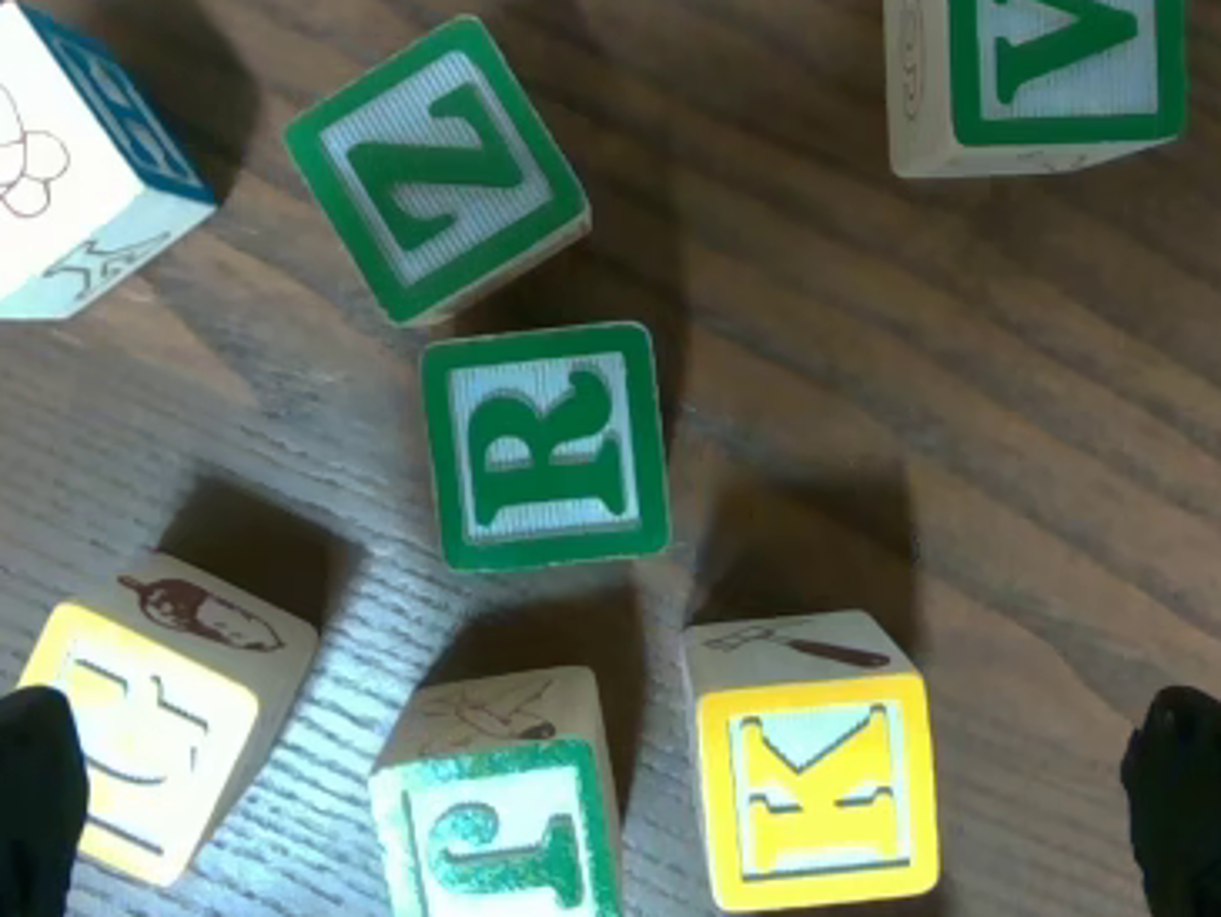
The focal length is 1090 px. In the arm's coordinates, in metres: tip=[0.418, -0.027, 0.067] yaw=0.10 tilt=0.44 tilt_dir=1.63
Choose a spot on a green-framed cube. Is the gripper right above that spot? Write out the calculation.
Green-framed cube: pixel (540, 399)
Going straight down, the gripper lands at: (581, 578)
Gap right in the image ≈ -0.005 m
Gap up in the image ≈ 0.029 m
Image right, in the arm's axes = (cos(yaw), sin(yaw)) = (cos(0.10), sin(0.10)) = (0.995, 0.100)
Image up, in the arm's axes = (-sin(yaw), cos(yaw)) = (-0.100, 0.995)
Move = gap right × image right + gap up × image up = -0.005 × (0.995, 0.100) + 0.029 × (-0.100, 0.995) = (-0.008, 0.028) m
Target = tip + move = (0.418, -0.027) + (-0.008, 0.028) = (0.410, 0.001) m
Distance to move = √((-0.008)² + 0.028²) = 0.029 m
Lined up (within 0.02 m)? 0.029 ≥ 0.02, so no
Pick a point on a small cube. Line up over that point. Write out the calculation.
Small cube: pixel (175, 657)
Going straight down, the gripper lands at: (581, 578)
Gap right in the image ≈ -0.053 m
Gap up in the image ≈ -0.005 m
Image right, in the arm's axes = (cos(yaw), sin(yaw)) = (cos(0.10), sin(0.10)) = (0.995, 0.100)
Image up, in the arm's axes = (-sin(yaw), cos(yaw)) = (-0.100, 0.995)
Move = gap right × image right + gap up × image up = -0.053 × (0.995, 0.100) + (-0.005) × (-0.100, 0.995) = (-0.052, -0.010) m
Target = tip + move = (0.418, -0.027) + (-0.052, -0.010) = (0.366, -0.037) m
Distance to move = √((-0.052)² + (-0.010)²) = 0.053 m
Already lined up (within 0.02 m)? 0.053 ≥ 0.02, so no
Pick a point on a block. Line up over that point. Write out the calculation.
Block: pixel (28, 175)
Going straight down, the gripper lands at: (581, 578)
Gap right in the image ≈ -0.071 m
Gap up in the image ≈ 0.057 m
Image right, in the arm's axes = (cos(yaw), sin(yaw)) = (cos(0.10), sin(0.10)) = (0.995, 0.100)
Image up, in the arm's axes = (-sin(yaw), cos(yaw)) = (-0.100, 0.995)
Move = gap right × image right + gap up × image up = -0.071 × (0.995, 0.100) + 0.057 × (-0.100, 0.995) = (-0.076, 0.050) m
Target = tip + move = (0.418, -0.027) + (-0.076, 0.050) = (0.342, 0.023) m
Distance to move = √((-0.076)² + 0.050²) = 0.091 m
Already lined up (within 0.02 m)? 0.091 ≥ 0.02, so no
